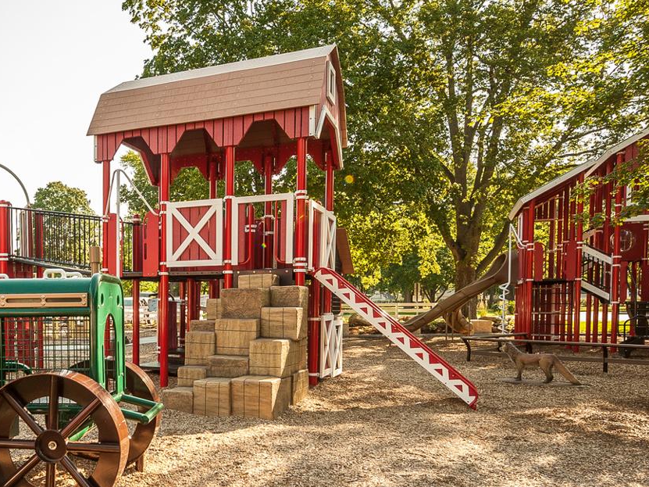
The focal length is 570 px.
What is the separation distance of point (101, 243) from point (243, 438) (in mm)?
6067

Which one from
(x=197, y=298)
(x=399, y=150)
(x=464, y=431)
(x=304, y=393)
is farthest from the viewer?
(x=399, y=150)

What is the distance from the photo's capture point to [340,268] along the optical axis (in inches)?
507

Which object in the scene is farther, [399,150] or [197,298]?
[399,150]

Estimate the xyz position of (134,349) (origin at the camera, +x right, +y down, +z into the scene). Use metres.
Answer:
(-3.37, 1.88, 9.60)

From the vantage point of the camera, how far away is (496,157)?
2021 cm

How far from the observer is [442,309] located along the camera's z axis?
19773mm

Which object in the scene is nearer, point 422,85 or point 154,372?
point 154,372

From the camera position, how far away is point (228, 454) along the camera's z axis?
5.62 m

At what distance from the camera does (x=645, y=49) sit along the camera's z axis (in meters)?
10.1

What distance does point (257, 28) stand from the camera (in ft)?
59.4

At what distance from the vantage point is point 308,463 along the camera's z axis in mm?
5523

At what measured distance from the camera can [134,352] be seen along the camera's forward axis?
9602 millimetres

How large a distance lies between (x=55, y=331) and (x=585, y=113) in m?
9.42

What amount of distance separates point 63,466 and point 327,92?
8169 millimetres

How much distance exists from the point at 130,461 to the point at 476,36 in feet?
57.2

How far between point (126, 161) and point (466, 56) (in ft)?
52.1

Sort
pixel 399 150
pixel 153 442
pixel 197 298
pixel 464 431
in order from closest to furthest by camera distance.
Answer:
pixel 153 442, pixel 464 431, pixel 197 298, pixel 399 150

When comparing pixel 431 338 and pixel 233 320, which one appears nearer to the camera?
pixel 233 320

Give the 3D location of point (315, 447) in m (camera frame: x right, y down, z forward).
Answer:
(-0.15, 2.16, 6.16)

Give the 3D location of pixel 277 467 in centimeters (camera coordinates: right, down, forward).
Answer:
(-48, 209, 534)

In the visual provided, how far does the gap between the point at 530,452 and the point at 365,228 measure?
17349 millimetres

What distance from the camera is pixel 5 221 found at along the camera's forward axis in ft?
29.2
